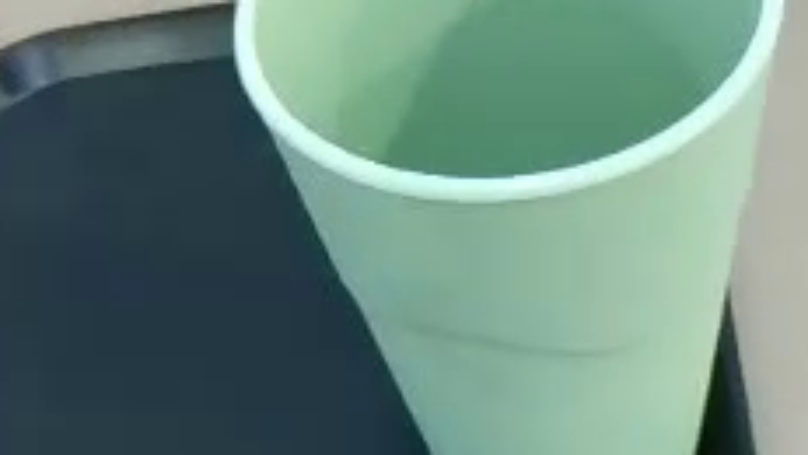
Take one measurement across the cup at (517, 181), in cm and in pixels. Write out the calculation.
Real span ≈ 7.6 cm
Opposite edges: (271, 135), (735, 222)
Span in the image = sqrt((735 - 271)^2 + (222 - 135)^2) = 472 px
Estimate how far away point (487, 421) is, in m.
0.241
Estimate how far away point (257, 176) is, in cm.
38.7
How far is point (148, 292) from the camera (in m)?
0.367
